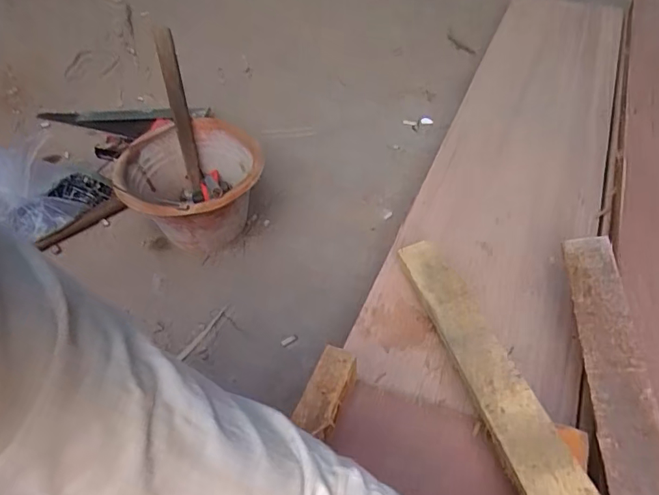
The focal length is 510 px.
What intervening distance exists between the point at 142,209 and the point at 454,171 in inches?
22.12

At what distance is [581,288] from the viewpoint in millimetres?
629

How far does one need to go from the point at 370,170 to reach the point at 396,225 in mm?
258

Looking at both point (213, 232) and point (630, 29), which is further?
point (630, 29)

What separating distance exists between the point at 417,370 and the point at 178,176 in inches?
23.63

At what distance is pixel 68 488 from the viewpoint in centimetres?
21.1

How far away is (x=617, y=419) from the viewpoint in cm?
50.5

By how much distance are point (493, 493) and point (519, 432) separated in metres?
0.091

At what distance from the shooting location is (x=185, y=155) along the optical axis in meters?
0.979

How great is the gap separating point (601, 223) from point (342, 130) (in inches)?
25.02

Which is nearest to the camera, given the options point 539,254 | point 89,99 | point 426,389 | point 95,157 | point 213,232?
point 426,389

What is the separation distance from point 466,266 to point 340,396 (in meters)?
0.329

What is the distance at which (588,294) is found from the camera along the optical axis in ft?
2.035

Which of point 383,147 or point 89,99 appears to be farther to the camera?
point 89,99

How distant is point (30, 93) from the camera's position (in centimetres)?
138.4

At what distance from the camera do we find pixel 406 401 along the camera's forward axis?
24.67 inches

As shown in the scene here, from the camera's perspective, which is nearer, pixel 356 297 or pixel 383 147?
pixel 356 297

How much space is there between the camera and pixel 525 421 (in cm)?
50.7

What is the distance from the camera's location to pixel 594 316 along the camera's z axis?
0.601 metres

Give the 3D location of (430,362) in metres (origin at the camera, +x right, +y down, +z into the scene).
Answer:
(0.133, 0.152, 0.669)

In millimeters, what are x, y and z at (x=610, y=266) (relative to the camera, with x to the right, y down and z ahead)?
(351, 23, 632)

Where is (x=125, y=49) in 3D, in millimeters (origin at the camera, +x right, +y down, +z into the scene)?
(-600, -581, 1488)

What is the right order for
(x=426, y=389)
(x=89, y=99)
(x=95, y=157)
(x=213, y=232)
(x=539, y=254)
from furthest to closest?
(x=89, y=99)
(x=95, y=157)
(x=213, y=232)
(x=539, y=254)
(x=426, y=389)
